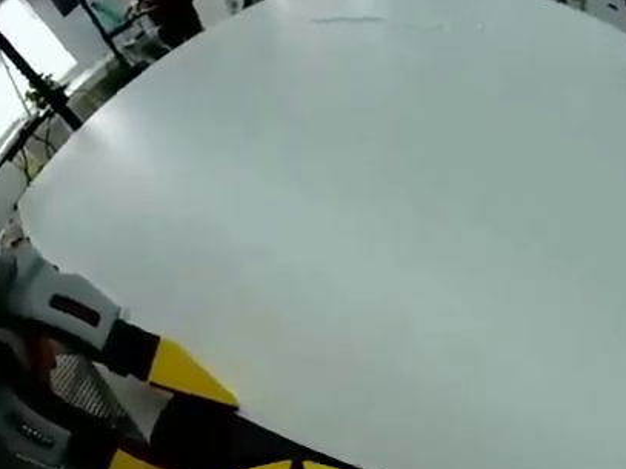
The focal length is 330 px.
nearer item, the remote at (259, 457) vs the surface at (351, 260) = remote at (259, 457)
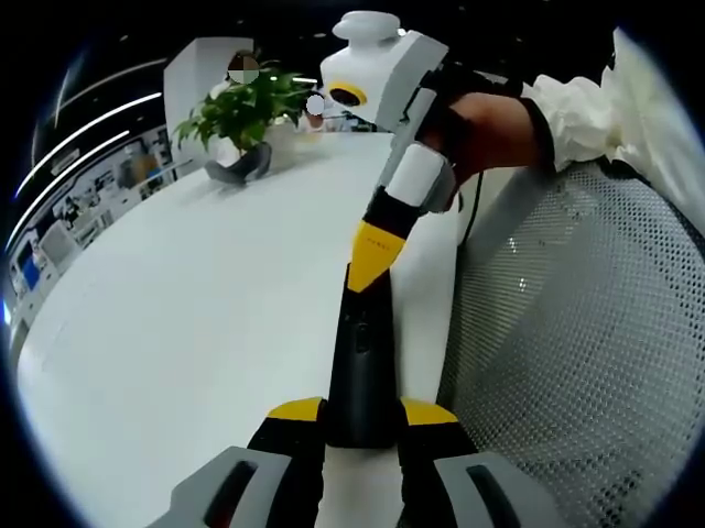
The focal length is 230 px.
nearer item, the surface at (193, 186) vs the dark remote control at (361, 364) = dark remote control at (361, 364)
